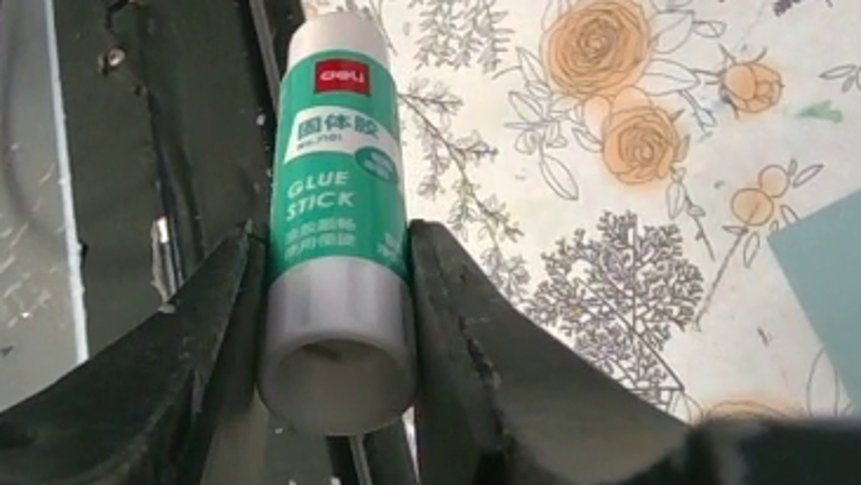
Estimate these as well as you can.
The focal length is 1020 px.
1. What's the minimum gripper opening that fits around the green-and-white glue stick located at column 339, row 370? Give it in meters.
Maybe 0.018 m.
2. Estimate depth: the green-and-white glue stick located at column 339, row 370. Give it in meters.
It's roughly 0.120 m from the lens.
